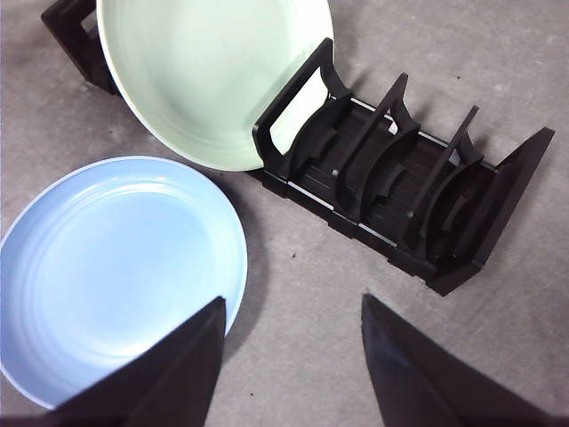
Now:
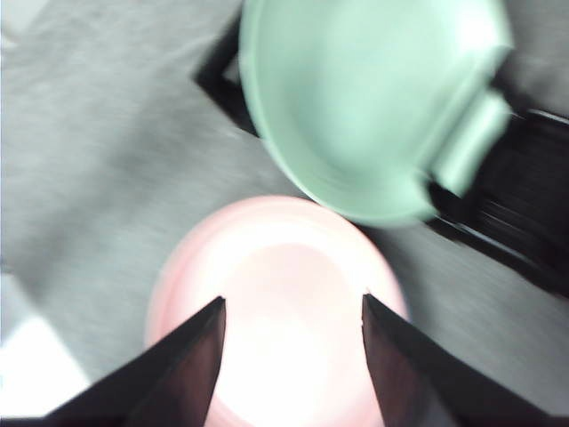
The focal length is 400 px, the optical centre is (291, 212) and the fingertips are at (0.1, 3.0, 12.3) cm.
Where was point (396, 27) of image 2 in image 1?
[246, 10]
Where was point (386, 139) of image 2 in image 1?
[232, 105]
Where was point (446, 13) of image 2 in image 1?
[288, 8]
